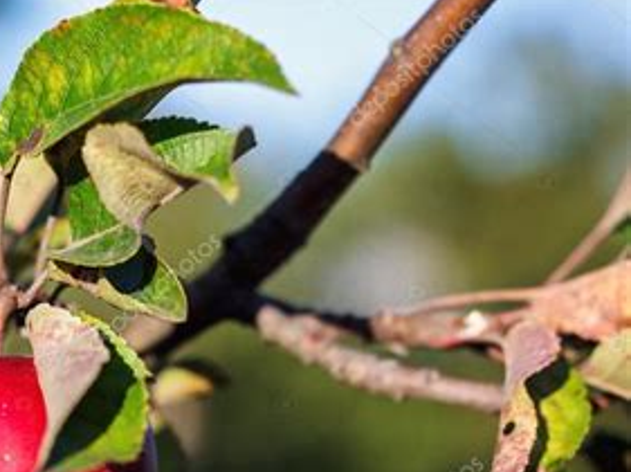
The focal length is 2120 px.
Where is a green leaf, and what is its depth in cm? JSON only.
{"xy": [117, 70], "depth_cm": 42.1}
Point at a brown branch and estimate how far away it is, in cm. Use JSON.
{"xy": [367, 365], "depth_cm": 56.3}
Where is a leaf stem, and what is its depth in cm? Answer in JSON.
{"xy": [3, 223], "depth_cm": 46.9}
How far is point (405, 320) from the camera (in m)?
0.566
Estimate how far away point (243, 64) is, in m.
0.397
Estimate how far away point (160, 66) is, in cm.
41.3
